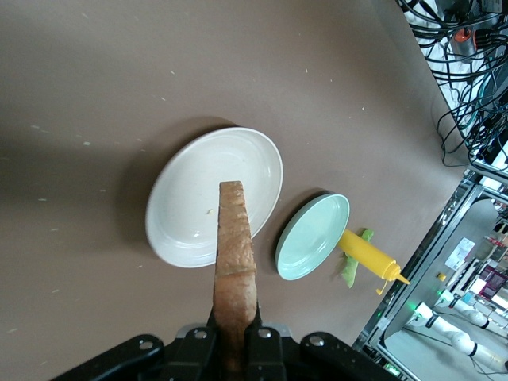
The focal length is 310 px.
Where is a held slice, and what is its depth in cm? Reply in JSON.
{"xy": [236, 270], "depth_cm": 12.9}
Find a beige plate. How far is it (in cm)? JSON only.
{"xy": [190, 198], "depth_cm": 37.2}
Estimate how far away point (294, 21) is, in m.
0.353
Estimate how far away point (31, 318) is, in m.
0.322
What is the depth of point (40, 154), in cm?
25.4
